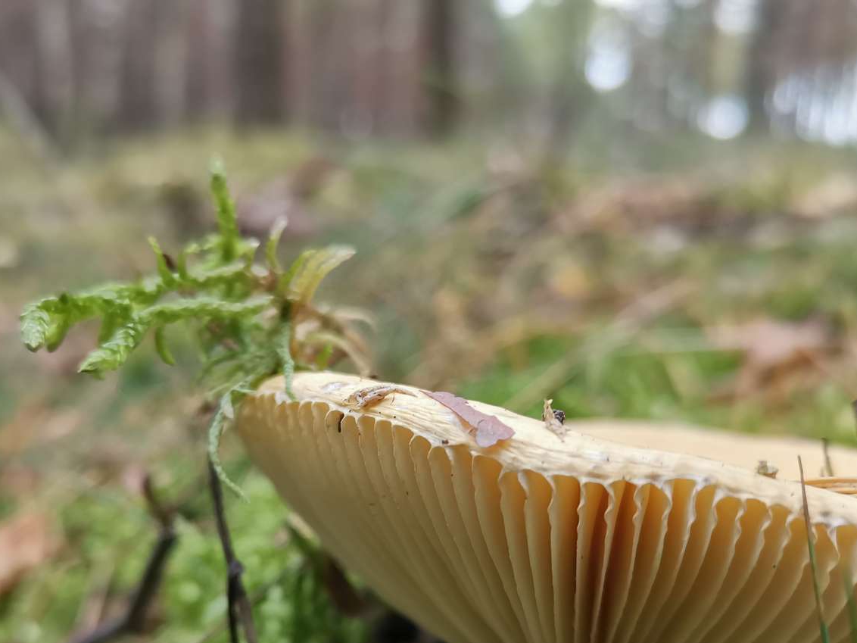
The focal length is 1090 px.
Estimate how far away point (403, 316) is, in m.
0.255
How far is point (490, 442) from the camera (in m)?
0.083
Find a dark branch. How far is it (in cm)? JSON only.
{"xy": [247, 629], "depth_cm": 11.3}
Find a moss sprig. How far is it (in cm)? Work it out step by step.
Position in the image: (217, 312)
Endpoints: (20, 324), (345, 321)
Size in pixels = √((345 − 20)² + (324 − 321)²) = 325 px
Real size ≈ 3.3 cm
Distance from the camera = focal length × real size / size in pixels = 1090 × 3.3 / 325 = 11.1 cm
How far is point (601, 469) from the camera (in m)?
0.082
